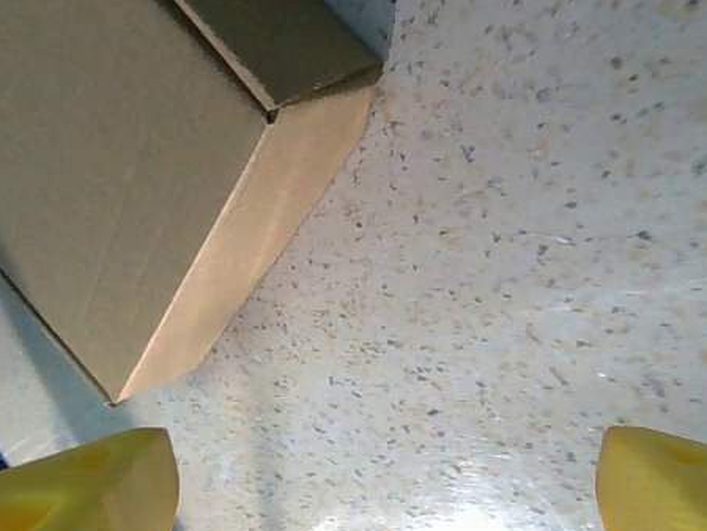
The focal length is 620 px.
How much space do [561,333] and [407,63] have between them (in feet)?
0.27

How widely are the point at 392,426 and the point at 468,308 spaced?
72 mm

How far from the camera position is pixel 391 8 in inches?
5.88

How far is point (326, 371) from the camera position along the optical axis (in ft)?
0.79

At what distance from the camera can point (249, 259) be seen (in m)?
0.21

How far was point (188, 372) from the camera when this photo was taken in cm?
31.3

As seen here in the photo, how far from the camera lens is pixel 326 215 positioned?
199 mm

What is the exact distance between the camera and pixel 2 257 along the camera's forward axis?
0.26 meters

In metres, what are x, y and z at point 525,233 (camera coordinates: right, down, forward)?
(0.045, -0.008, 0.158)

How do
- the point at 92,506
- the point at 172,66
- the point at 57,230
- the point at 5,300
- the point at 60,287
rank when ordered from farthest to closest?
1. the point at 5,300
2. the point at 60,287
3. the point at 57,230
4. the point at 172,66
5. the point at 92,506

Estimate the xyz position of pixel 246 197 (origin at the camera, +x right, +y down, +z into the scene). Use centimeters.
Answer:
(-2.7, -1.8, 15.9)

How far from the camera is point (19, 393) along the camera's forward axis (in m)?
0.52

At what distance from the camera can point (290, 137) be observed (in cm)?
14.7

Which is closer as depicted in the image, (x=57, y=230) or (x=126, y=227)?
(x=126, y=227)

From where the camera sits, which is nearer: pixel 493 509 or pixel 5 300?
pixel 493 509

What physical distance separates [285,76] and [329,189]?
0.06 metres

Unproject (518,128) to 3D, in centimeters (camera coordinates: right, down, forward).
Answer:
(4.0, -3.3, 14.5)

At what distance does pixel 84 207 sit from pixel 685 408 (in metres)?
0.18

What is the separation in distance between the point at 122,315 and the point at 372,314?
9.0 cm

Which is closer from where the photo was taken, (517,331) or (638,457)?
(638,457)

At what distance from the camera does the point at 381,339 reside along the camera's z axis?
8.35 inches

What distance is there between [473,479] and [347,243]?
9.6 centimetres

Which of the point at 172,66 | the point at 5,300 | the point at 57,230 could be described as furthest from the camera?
the point at 5,300
